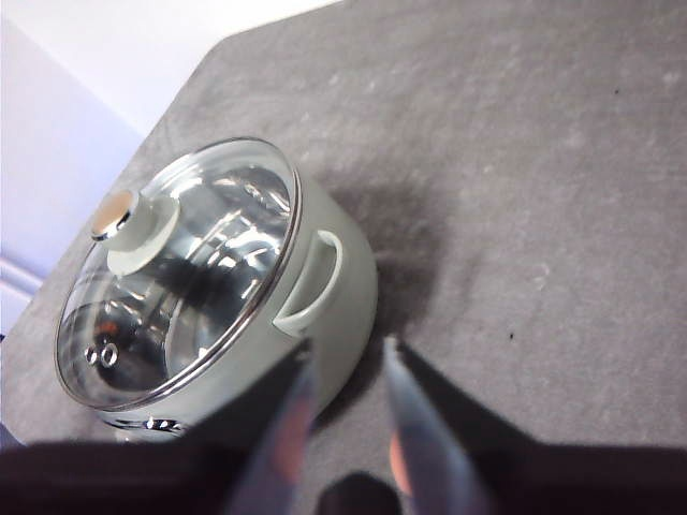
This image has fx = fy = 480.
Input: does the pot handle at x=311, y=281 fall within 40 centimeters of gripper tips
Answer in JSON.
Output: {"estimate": true}
